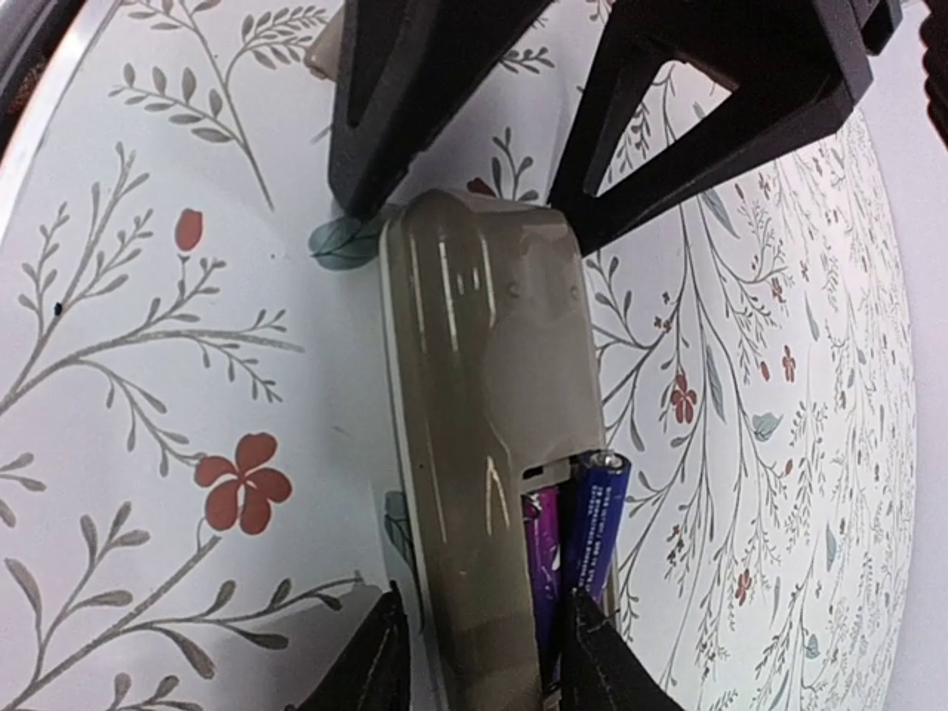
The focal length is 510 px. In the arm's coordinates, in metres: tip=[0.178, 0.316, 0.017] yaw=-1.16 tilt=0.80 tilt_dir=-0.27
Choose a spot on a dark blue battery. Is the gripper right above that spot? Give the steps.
Dark blue battery: pixel (600, 485)
Spot straight below the gripper: (483, 610)
Gap right in the picture ≈ 0.016 m
Gap up in the picture ≈ 0.026 m
Picture right, in the arm's axes = (cos(yaw), sin(yaw)) = (cos(-1.16), sin(-1.16)) = (0.399, -0.917)
Picture up, in the arm's axes = (-sin(yaw), cos(yaw)) = (0.917, 0.399)
Move = gap right * picture right + gap up * picture up = 0.016 * (0.399, -0.917) + 0.026 * (0.917, 0.399) = (0.030, -0.004) m
Target = tip + move = (0.178, 0.316) + (0.030, -0.004) = (0.208, 0.312) m
Length of the move = sqrt(0.030^2 + (-0.004)^2) = 0.030 m
Lined up (within 0.02 m)? 0.030 >= 0.02, so no
